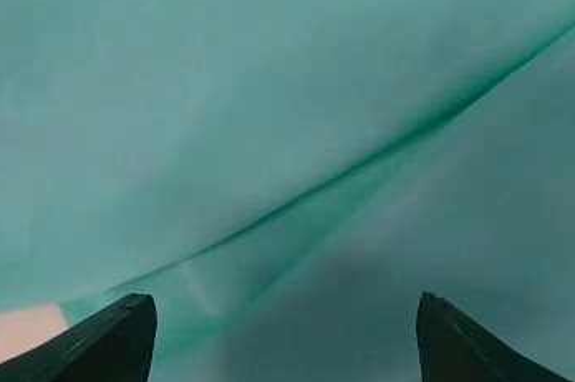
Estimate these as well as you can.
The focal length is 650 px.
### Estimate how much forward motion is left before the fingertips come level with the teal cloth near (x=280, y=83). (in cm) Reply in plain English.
Something like 7.4 centimeters.

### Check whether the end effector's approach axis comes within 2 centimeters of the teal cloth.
yes

